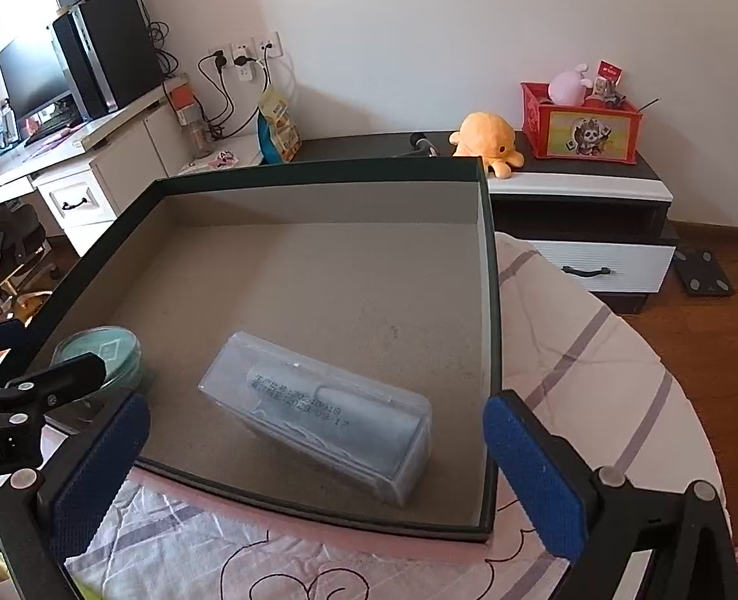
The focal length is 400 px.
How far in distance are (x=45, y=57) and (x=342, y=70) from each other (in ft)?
3.71

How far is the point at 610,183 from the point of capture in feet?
2.88

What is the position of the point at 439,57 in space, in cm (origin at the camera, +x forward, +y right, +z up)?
(102.8, 23.5, 71.5)

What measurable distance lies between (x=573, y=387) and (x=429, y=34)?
1141 mm

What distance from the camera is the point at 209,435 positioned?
19.4cm

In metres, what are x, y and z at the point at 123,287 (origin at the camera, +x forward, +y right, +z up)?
(0.280, -0.198, 0.009)

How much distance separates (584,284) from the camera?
1045 mm

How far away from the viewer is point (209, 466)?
0.18 m

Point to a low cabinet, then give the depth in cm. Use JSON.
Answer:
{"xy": [580, 199], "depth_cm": 88.2}

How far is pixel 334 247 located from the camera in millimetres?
296

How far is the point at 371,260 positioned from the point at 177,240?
185 millimetres

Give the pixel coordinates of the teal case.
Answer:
(97,349)

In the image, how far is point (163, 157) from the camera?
107.9 cm

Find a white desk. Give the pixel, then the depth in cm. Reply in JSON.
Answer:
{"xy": [74, 174], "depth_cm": 81.9}

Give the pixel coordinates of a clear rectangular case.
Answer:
(321, 406)

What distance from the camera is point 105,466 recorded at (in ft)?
0.24

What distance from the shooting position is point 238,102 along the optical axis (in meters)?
1.18

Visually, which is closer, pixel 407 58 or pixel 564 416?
pixel 564 416

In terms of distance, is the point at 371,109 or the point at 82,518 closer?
the point at 82,518

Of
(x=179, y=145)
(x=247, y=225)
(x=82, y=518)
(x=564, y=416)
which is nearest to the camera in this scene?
(x=82, y=518)

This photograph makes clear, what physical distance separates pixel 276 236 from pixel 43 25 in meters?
1.50
